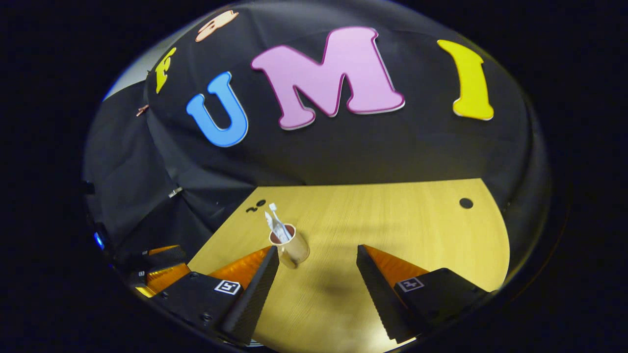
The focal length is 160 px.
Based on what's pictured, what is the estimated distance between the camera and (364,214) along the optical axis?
0.485 m

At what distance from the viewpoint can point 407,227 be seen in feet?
1.234

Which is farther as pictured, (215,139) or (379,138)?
(215,139)

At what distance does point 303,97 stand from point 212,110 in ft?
1.189

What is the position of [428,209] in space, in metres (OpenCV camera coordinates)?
(0.354, 0.101, 0.396)

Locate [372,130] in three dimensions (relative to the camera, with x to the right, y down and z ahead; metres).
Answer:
(0.162, -0.162, 0.403)

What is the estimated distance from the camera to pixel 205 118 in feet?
1.566

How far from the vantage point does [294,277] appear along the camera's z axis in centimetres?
35.2

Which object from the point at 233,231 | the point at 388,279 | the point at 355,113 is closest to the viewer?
the point at 388,279

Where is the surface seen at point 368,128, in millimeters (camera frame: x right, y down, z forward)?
(149, -167, 402)

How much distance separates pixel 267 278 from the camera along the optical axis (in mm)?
97

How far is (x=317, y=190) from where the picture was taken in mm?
690

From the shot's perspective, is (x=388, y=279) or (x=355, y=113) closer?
(x=388, y=279)

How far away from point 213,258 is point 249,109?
621mm

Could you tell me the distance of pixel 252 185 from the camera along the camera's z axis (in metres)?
0.822

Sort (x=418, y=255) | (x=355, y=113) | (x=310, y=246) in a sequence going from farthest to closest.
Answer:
(x=310, y=246), (x=355, y=113), (x=418, y=255)

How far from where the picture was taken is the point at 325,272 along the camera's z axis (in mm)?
346

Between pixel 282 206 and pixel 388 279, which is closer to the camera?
pixel 388 279

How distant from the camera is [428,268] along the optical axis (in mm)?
241

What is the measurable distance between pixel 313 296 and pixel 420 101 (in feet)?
2.027

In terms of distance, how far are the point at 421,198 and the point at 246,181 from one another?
31.49 inches

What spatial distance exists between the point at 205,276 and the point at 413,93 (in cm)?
50.5

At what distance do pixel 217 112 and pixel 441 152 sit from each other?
2.603 ft
